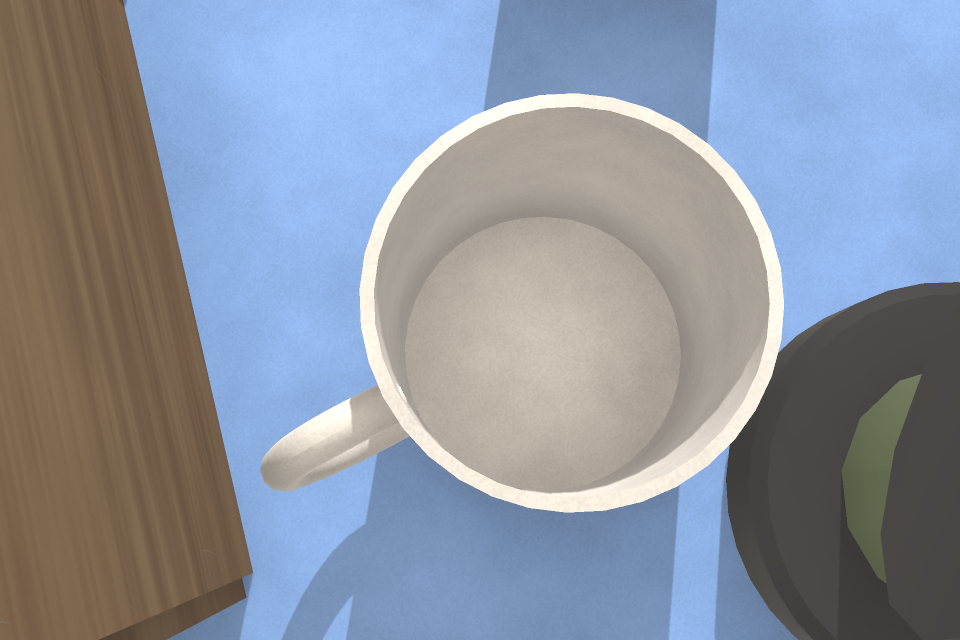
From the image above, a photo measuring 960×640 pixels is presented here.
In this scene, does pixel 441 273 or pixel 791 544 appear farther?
pixel 441 273

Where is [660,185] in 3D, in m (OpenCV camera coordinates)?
(0.044, -0.033, 0.264)

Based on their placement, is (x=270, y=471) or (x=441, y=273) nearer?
(x=270, y=471)

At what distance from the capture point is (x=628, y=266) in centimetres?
32.9

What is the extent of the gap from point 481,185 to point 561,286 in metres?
0.06

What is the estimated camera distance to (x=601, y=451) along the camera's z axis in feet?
1.05

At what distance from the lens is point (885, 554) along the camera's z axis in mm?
200

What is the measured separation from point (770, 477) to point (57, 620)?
7.30 inches

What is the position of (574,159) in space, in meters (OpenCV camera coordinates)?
(0.023, -0.040, 0.270)

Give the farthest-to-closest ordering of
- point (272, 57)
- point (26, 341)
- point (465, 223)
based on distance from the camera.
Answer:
point (272, 57), point (465, 223), point (26, 341)

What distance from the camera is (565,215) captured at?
327 mm

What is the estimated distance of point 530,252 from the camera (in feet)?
1.08

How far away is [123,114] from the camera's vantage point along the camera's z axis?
0.31 metres

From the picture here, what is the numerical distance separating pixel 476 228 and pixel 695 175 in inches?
3.77

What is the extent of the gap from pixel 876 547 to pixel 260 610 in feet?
0.56

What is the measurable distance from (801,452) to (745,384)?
0.07m

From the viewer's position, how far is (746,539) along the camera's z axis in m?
0.30

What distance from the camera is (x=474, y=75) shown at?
0.34 meters

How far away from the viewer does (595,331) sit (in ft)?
1.07

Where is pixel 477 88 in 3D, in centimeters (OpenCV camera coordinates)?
(-0.1, -7.3, 34.1)

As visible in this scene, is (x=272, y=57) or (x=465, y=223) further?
(x=272, y=57)

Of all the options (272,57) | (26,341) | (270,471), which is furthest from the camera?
(272,57)

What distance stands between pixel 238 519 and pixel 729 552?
0.474 ft
